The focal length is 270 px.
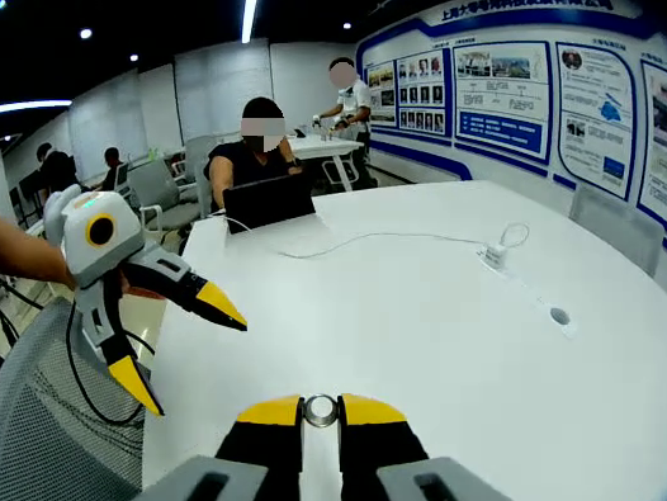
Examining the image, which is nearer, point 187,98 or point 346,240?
point 346,240

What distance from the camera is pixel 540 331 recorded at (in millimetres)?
290

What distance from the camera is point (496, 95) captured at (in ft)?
5.90

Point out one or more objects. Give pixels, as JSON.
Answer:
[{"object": "spring", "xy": [318, 409]}]

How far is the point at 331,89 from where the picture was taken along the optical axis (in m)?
4.17

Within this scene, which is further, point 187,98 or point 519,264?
point 187,98

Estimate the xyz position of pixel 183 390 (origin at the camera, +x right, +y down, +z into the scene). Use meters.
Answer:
(-0.178, 0.162, 0.248)

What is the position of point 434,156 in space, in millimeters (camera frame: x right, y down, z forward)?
(1238, -1168, 2991)

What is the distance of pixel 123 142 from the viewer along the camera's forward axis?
326.0cm

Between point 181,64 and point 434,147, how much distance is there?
4186 millimetres

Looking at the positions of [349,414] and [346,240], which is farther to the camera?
[346,240]

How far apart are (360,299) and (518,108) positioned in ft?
7.78

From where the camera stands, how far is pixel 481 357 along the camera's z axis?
0.895 ft

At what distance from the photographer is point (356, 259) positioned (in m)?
0.49

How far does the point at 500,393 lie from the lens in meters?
0.22

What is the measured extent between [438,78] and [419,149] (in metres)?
1.04

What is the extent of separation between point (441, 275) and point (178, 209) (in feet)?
7.72

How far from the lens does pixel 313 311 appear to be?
0.37 meters
